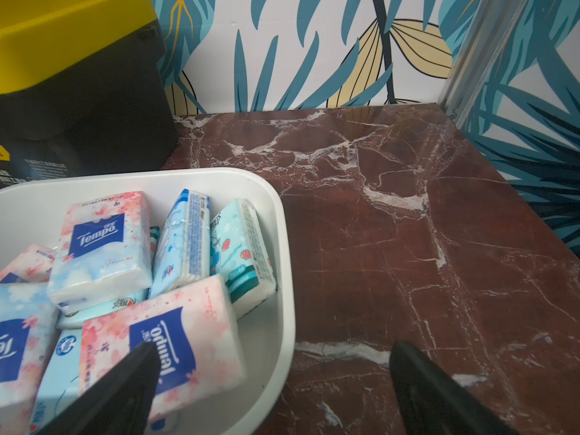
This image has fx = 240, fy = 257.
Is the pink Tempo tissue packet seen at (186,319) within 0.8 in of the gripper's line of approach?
nope

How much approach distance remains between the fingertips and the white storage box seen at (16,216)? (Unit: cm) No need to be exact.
11 cm.

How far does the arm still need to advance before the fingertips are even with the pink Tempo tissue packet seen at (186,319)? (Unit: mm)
Looks like 28 mm.

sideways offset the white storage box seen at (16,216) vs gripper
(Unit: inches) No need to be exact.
8 in left, approximately.

